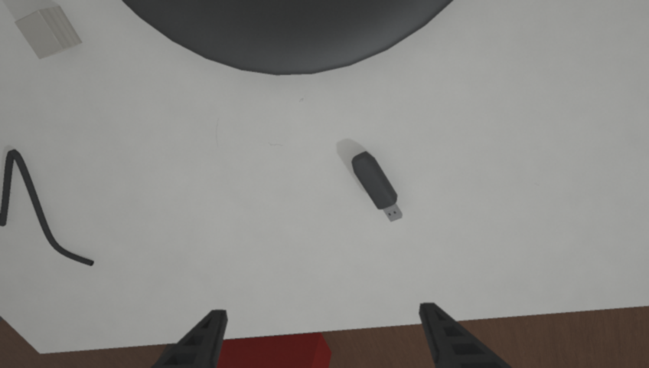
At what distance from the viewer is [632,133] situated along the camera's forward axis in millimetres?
197

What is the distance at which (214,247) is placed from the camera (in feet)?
1.001

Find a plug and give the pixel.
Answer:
[376, 185]

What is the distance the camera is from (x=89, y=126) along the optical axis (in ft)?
0.880

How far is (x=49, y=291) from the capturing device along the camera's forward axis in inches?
15.32

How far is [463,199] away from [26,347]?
2.715m

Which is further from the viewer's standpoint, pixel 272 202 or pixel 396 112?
pixel 272 202

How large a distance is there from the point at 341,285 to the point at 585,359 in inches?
56.22

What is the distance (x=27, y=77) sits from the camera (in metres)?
0.258

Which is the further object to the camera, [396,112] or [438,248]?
[438,248]

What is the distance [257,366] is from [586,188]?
151.7 centimetres

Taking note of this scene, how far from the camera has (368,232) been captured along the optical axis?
26.6 cm

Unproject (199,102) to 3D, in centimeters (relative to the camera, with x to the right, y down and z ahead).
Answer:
(-7.7, -5.0, 24.0)

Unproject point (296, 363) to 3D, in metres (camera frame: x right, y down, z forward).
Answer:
(-0.103, 0.661, 1.446)

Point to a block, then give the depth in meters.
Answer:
(48, 31), 0.218 meters

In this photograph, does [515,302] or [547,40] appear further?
[515,302]

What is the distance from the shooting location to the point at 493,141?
0.703ft

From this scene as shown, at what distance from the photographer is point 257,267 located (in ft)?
1.008

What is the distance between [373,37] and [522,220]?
0.142 metres
